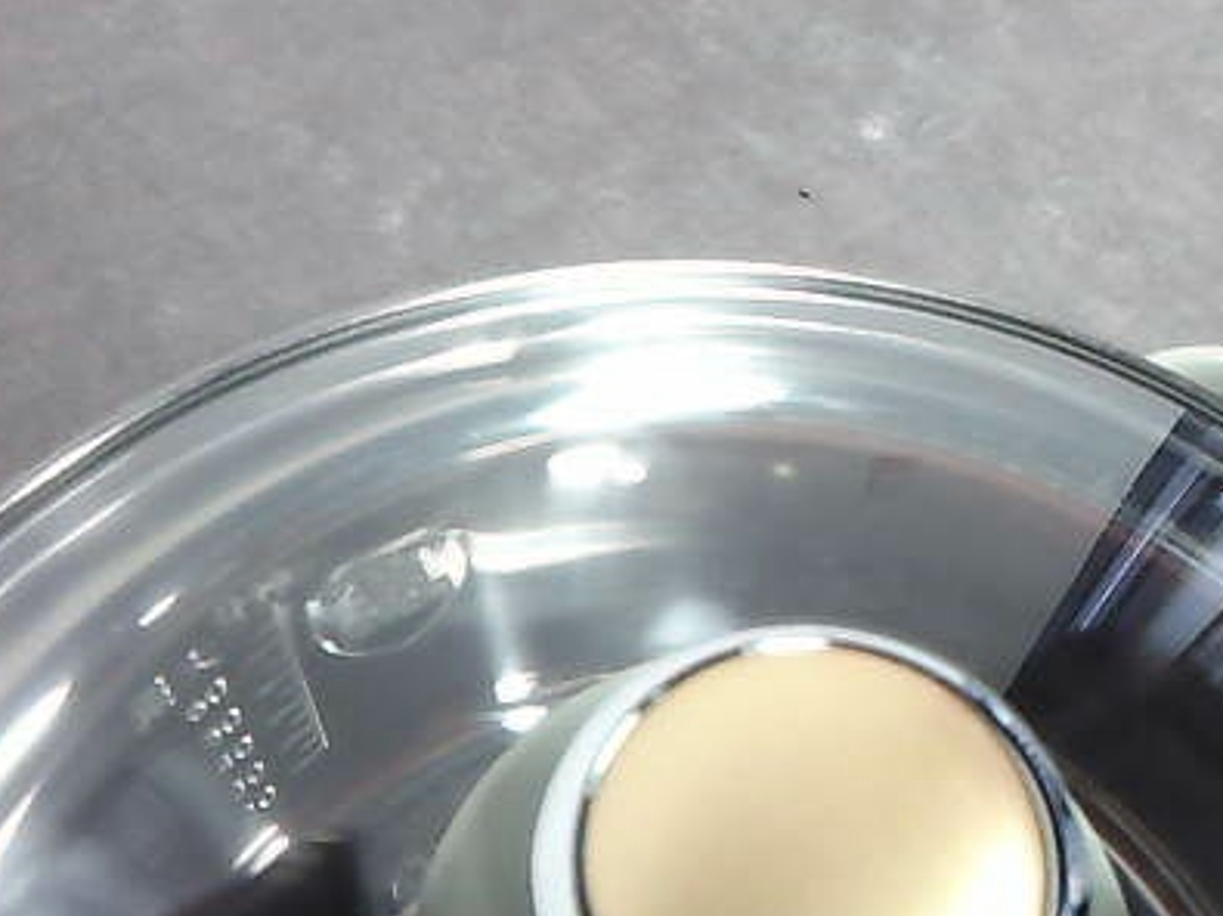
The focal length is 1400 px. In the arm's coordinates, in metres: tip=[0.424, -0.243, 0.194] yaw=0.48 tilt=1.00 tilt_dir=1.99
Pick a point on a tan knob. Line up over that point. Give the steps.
Tan knob: at (815, 852)
Spot straight below the gripper: (820, 867)
Offset right in the image: about -0.002 m
Offset up in the image: about -0.006 m
Image right, in the arm's axes = (cos(yaw), sin(yaw)) = (cos(0.48), sin(0.48)) = (0.887, 0.462)
Image up, in the arm's axes = (-sin(yaw), cos(yaw)) = (-0.462, 0.887)
Move = offset right * image right + offset up * image up = -0.002 * (0.887, 0.462) + (-0.006) * (-0.462, 0.887) = (0.001, -0.006) m
Target = tip + move = (0.424, -0.243) + (0.001, -0.006) = (0.425, -0.249) m
Length of the move = sqrt(0.001^2 + (-0.006)^2) = 0.006 m
Lined up before the move (within 0.02 m)? 0.006 < 0.02, so yes
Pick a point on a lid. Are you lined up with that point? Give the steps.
Lid: at (274, 614)
Spot straight below the gripper: (820, 867)
Offset right in the image: about -0.071 m
Offset up in the image: about 0.054 m
Image right, in the arm's axes = (cos(yaw), sin(yaw)) = (cos(0.48), sin(0.48)) = (0.887, 0.462)
Image up, in the arm's axes = (-sin(yaw), cos(yaw)) = (-0.462, 0.887)
Move = offset right * image right + offset up * image up = -0.071 * (0.887, 0.462) + 0.054 * (-0.462, 0.887) = (-0.088, 0.015) m
Target = tip + move = (0.424, -0.243) + (-0.088, 0.015) = (0.336, -0.228) m
Length of the move = sqrt((-0.088)^2 + 0.015^2) = 0.089 m
Lined up (within 0.02 m)? 0.089 >= 0.02, so no
